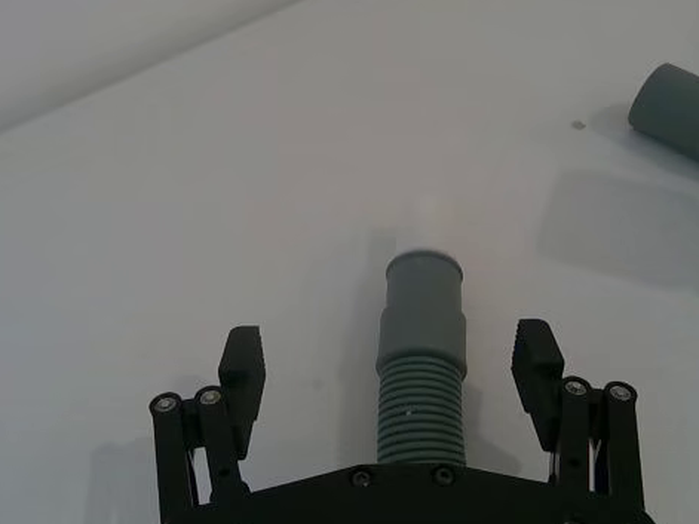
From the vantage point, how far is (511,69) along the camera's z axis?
27.6 centimetres

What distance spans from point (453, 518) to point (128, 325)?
155 mm

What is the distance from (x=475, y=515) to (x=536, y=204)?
0.142 m

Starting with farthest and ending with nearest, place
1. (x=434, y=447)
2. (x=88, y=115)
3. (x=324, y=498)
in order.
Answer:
(x=88, y=115) > (x=434, y=447) > (x=324, y=498)

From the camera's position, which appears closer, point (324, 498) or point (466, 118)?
point (324, 498)

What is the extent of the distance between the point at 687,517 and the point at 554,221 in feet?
0.346

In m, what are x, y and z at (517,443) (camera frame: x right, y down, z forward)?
(0.049, 0.053, 0.167)

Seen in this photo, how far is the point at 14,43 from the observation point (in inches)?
11.14

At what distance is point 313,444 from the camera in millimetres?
178

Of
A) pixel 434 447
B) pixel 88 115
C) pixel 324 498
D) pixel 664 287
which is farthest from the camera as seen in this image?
pixel 88 115

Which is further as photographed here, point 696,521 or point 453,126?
point 453,126

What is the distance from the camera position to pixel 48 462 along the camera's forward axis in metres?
0.192

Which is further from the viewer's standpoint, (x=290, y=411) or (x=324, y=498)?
(x=290, y=411)

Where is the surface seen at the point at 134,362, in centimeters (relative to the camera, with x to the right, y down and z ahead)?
(-7.7, 3.6, 21.0)

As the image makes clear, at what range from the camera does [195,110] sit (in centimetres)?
28.1

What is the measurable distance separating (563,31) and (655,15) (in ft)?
0.203

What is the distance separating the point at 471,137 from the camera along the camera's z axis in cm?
24.3

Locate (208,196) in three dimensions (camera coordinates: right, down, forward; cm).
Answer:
(-5.9, -2.7, 24.8)

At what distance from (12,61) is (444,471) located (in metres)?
0.287

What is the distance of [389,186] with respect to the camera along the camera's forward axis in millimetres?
231

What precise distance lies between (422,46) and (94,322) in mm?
195

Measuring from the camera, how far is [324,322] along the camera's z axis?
0.670 ft

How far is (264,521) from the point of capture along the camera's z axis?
0.105 m
